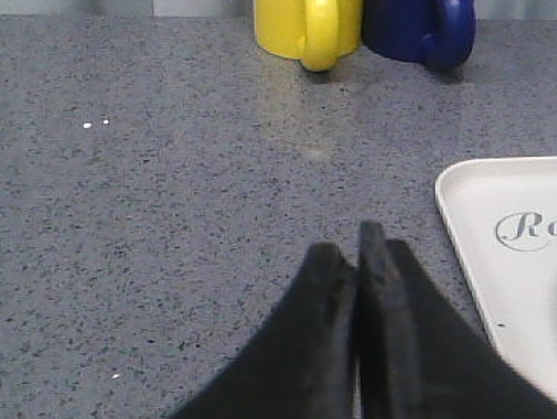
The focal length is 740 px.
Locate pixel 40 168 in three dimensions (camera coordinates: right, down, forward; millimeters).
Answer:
(-138, -25, 454)

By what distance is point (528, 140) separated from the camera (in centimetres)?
47.3

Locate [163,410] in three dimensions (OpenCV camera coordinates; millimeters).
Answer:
(-44, 78, 313)

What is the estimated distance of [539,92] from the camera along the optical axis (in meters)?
0.527

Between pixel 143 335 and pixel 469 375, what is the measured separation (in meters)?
0.282

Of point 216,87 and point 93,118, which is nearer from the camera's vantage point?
point 93,118

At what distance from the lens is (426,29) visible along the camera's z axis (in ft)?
1.777

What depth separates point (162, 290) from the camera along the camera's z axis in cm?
36.9

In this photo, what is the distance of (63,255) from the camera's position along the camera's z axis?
1.285ft

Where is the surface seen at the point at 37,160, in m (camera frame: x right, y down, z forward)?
(-0.142, -0.030, 0.460)

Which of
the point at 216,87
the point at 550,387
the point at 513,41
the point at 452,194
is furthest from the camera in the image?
the point at 513,41

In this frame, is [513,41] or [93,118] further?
[513,41]

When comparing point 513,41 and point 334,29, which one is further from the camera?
point 513,41

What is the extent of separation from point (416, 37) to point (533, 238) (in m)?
0.216

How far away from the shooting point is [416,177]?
0.441 metres

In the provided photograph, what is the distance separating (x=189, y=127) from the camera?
0.490 meters

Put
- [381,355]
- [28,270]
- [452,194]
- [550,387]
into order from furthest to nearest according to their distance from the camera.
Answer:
[452,194]
[28,270]
[550,387]
[381,355]

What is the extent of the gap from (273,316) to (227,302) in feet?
0.876

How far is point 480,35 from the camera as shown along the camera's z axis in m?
0.610

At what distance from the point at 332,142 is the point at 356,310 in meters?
0.364

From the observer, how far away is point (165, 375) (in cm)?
32.9

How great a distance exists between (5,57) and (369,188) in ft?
1.010

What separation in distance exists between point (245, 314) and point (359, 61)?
27.9 centimetres
